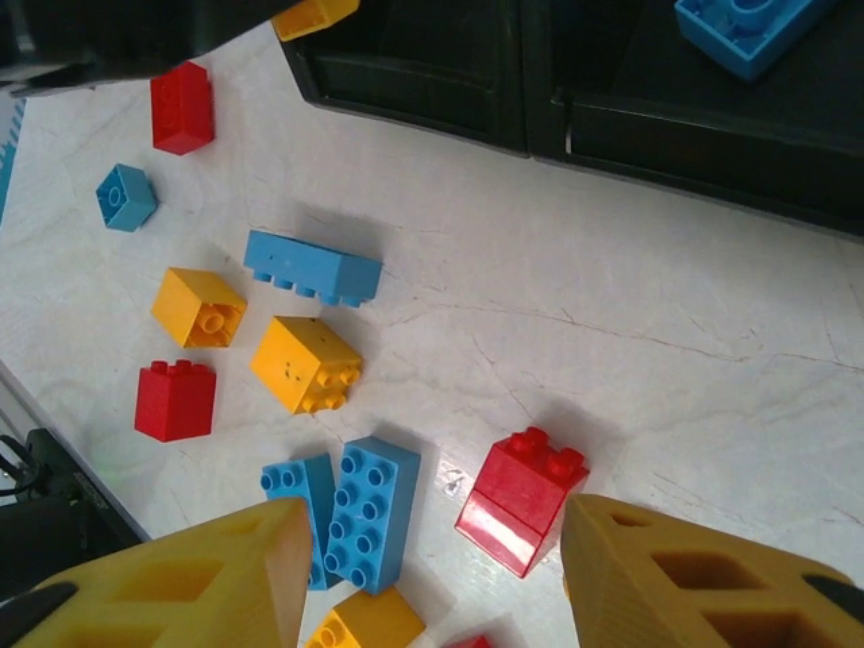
If the photo were rotated 180 degrees, which side of the blue lego located at column 334, row 276 would the red lego located at column 176, row 394 be on, left or right?
A: right B: left
=> A
If the wrist camera were rolled a half turn about its viewing axis before the shot, which side of the blue lego located at column 334, row 276 would the yellow lego located at column 199, row 309 appear on, right or left?
A: left B: right
=> B
After mirroring the image top-to-bottom, is the yellow lego located at column 199, row 309 on the left or right side?
A: left B: right
=> A
In OpenGL-style texture coordinates with v = 0 at the bottom of the image, which has the smaller v, the blue lego located at column 334, row 276 or the red lego located at column 176, row 394?
A: the red lego B: the blue lego
=> A
